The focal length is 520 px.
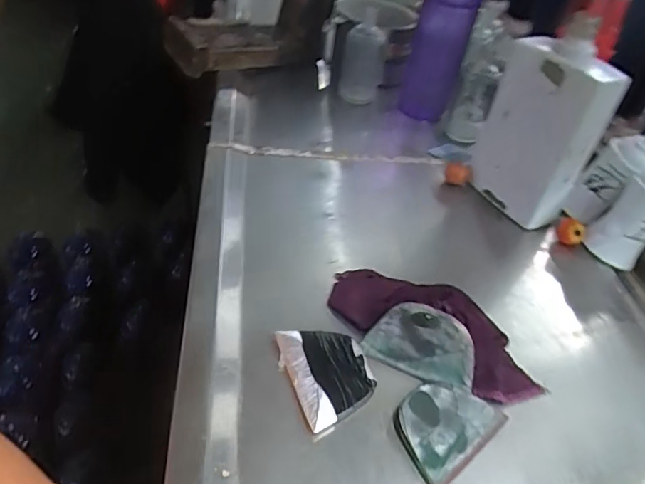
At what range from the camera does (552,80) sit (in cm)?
50.0

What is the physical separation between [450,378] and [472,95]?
46.3cm

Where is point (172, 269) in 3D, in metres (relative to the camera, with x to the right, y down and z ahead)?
(-0.304, 0.056, 1.046)

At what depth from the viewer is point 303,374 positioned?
38.0cm

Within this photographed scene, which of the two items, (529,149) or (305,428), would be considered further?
(529,149)

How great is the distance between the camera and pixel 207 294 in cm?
80.0

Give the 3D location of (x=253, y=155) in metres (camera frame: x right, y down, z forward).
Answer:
(-0.082, -0.103, 0.616)

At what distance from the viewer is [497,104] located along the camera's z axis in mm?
568

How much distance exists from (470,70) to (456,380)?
0.457 meters

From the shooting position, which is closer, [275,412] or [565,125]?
[275,412]

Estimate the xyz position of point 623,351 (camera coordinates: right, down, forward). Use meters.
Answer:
(0.263, 0.096, 0.450)

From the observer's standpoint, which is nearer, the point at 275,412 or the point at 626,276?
the point at 275,412

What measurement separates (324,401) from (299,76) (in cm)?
60.4

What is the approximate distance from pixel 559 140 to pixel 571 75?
60 mm

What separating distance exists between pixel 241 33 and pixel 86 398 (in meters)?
0.651

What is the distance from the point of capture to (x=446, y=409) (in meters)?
0.372

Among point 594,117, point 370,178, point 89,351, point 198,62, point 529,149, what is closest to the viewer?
point 594,117

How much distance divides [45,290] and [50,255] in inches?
4.08

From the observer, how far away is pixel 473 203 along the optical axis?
1.962 ft

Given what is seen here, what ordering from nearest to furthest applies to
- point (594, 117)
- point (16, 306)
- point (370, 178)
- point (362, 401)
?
point (362, 401) → point (594, 117) → point (370, 178) → point (16, 306)

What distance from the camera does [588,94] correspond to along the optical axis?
469 mm

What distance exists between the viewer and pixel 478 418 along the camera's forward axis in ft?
1.227

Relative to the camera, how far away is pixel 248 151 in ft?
2.021
